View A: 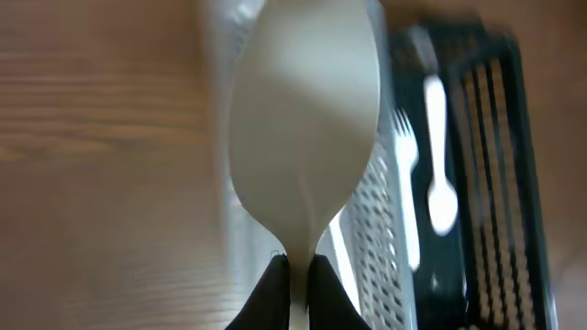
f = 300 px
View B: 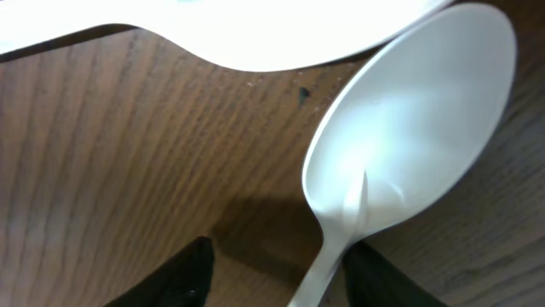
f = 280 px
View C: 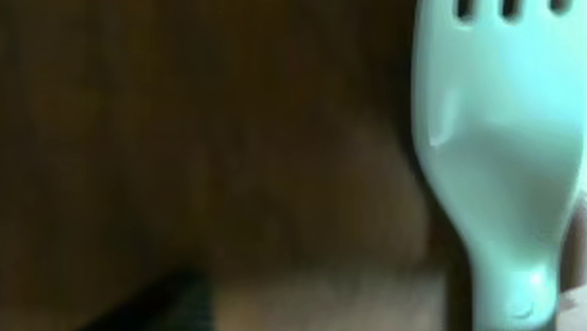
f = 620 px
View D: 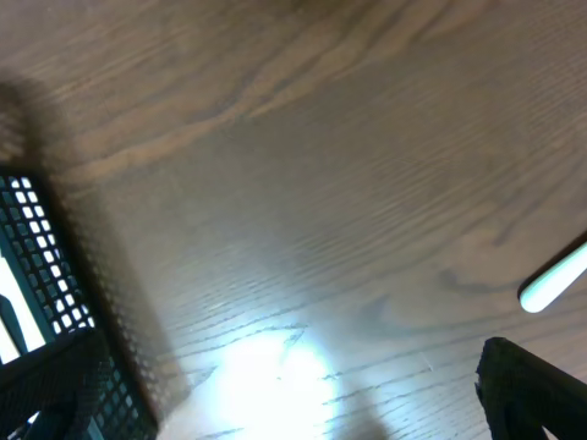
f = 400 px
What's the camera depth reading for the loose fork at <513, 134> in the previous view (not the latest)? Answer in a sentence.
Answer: It's 8.1 centimetres away.
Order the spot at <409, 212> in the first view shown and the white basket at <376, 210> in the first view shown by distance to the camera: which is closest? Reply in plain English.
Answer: The white basket at <376, 210> in the first view shown, it seems.
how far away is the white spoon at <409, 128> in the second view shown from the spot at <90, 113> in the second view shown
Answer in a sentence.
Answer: I'd say 8.6 centimetres.
